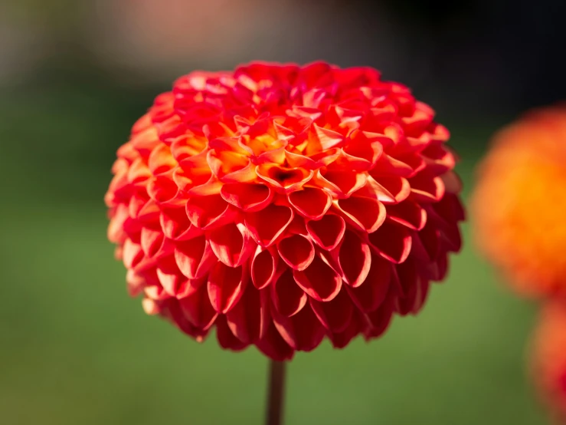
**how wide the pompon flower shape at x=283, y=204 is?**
~6.3 cm.

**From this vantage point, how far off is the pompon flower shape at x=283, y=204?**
~18.6 cm.

